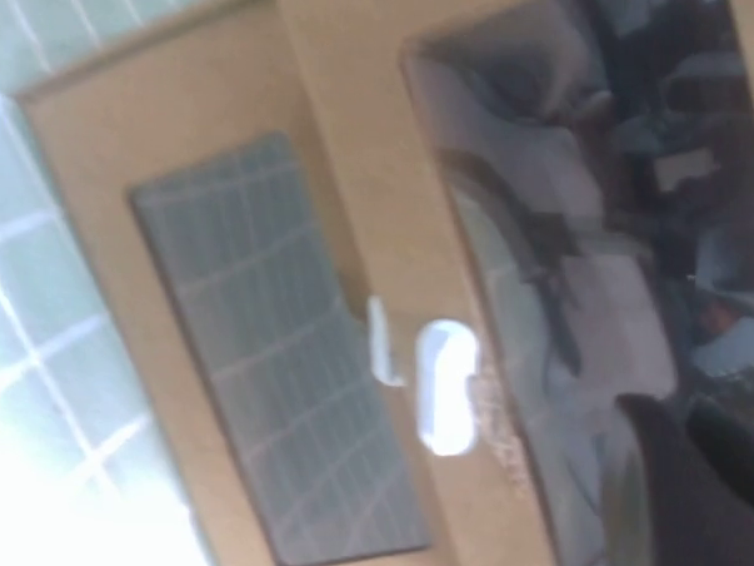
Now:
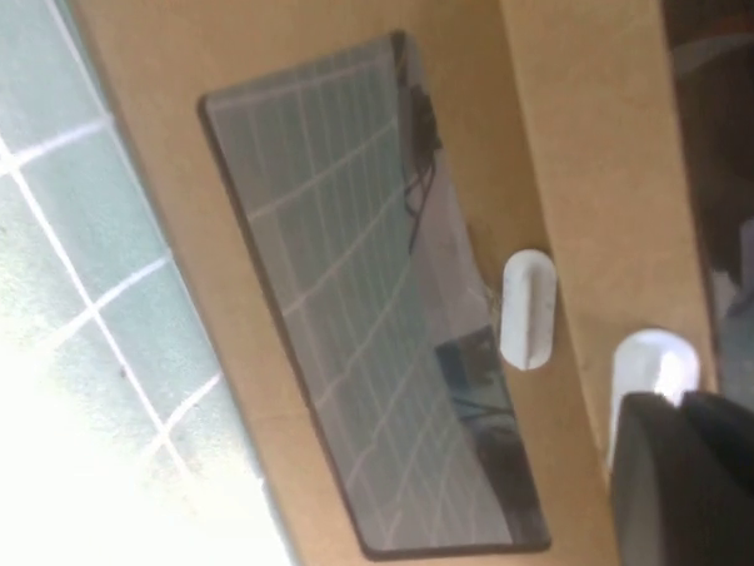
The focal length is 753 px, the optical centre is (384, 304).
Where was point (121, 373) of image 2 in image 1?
[57, 410]
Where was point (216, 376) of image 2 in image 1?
[148, 416]
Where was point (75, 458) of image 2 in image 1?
[14, 476]
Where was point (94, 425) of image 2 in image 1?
[32, 450]
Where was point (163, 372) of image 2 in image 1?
[95, 412]
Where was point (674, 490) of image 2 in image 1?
on the gripper
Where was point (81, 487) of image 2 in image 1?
[19, 499]
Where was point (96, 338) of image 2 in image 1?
[36, 380]
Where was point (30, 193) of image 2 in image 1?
out of view
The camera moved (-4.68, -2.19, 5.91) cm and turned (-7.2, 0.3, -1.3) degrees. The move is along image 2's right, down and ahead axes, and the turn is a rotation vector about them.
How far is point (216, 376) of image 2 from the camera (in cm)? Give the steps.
In image 1: (148, 416)
Lens distortion: small
Corrected for the turn = (148, 416) rotated by (7.2, -0.3, 1.3) degrees = (145, 315)
Shift in x = 145 − 216 = -71 px
Pixels from centre = 145 − 384 = -239 px
Depth = (focal length × move right − pixels from centre × move ahead) ÷ shift = (753 × (-4.68) − (-239) × 5.91) ÷ (-71) = (-3524.04 − (-1412.49)) ÷ (-71) = -2111.55 ÷ (-71) = 29.7 cm
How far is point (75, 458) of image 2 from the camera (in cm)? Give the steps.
In image 1: (14, 476)
Lens distortion: small
Corrected for the turn = (14, 476) rotated by (7.2, -0.3, 1.3) degrees = (14, 371)
Shift in y = 371 − 458 = -87 px
Pixels from centre = 371 − 304 = 67 px
Depth = (focal length × move down − pixels from centre × move ahead) ÷ shift = (753 × (-2.19) − 67 × 5.91) ÷ (-87) = (-1649.07 − 395.97) ÷ (-87) = -2045.04 ÷ (-87) = 23.5 cm
